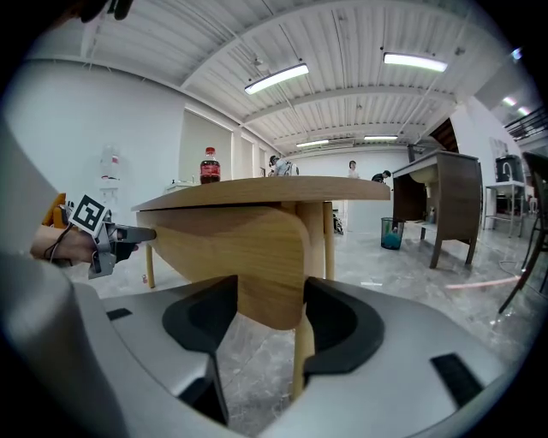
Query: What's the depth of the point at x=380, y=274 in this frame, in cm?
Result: 62.4 centimeters
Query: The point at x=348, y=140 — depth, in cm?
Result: 396.0 centimeters
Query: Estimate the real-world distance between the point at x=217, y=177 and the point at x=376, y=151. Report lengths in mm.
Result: 6006 millimeters
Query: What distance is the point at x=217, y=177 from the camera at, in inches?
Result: 13.8 inches
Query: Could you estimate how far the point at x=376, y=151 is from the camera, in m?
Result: 3.921 meters
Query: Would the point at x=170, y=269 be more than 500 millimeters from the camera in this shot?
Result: yes
